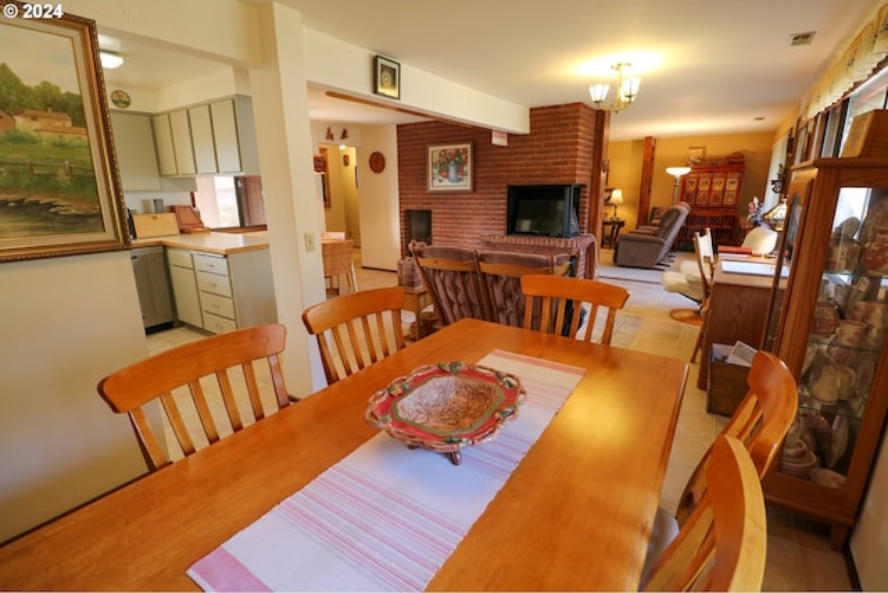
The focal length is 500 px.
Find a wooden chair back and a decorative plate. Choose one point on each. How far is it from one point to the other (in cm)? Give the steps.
Wooden chair back: pixel (201, 389), depth ≈ 119.3 cm
Decorative plate: pixel (447, 406), depth ≈ 121.3 cm
Offset in the image plane ≈ 58.9 cm
Depth offset = 121.3 − 119.3 = 2.0 cm
Distance = √(offset in the image plane² + depth offset²) = √(58.9² + 2.0²) = 58.9 cm
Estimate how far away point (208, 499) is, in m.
0.98
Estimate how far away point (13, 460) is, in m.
1.62
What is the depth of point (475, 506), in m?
0.96
